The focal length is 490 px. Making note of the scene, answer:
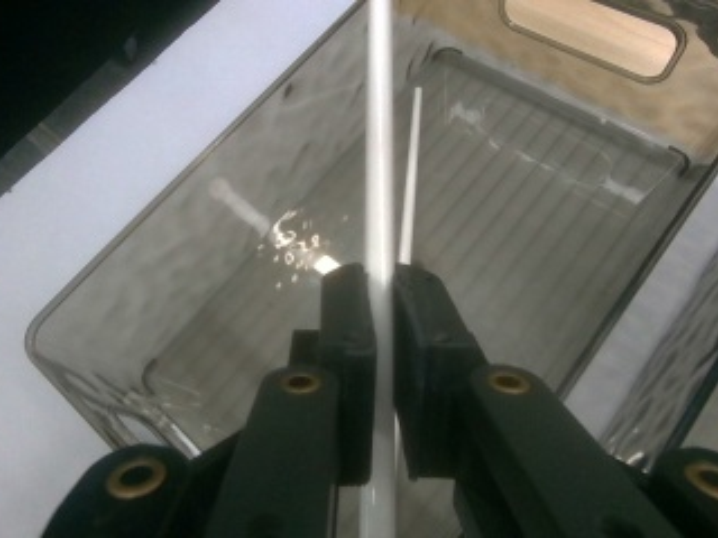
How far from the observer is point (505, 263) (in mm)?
236

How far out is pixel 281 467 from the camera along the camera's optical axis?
49 mm

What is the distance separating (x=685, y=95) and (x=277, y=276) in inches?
8.16

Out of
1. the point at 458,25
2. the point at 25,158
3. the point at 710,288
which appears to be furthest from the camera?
the point at 25,158

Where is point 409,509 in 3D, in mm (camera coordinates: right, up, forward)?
(20, -98, 199)

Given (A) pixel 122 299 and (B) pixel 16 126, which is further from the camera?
(B) pixel 16 126

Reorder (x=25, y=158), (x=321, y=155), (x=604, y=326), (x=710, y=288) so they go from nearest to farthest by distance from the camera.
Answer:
(x=710, y=288) < (x=604, y=326) < (x=321, y=155) < (x=25, y=158)

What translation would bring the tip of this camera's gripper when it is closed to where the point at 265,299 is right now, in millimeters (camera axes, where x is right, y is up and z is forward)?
(-50, -9, 130)

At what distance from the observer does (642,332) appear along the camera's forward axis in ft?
0.714

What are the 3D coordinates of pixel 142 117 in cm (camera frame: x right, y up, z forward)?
(-13.9, 9.7, 30.6)

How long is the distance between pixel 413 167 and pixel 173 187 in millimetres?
128

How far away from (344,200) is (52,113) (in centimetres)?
117.3

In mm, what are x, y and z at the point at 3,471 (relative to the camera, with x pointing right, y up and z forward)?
(-171, -98, 224)

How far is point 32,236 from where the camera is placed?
0.908 feet

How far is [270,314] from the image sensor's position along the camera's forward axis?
24.0 cm

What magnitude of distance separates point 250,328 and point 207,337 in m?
0.022

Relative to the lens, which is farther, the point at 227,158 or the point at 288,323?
the point at 288,323

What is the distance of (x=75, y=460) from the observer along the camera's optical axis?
223 millimetres

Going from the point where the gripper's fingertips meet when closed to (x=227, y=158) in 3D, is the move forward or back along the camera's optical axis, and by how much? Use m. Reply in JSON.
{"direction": "forward", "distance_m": 0.091}

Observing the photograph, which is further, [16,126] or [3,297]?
[16,126]

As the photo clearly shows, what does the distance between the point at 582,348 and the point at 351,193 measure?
134mm

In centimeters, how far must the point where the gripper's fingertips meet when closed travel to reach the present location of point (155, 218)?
11.6

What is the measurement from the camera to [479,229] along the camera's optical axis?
0.244 meters

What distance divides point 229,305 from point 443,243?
11.1 cm

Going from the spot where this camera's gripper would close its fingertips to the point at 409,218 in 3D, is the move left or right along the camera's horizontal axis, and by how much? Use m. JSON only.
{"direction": "right", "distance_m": 0.022}

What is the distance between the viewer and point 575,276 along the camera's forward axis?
9.03 inches

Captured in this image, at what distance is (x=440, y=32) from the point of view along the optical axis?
0.937 ft
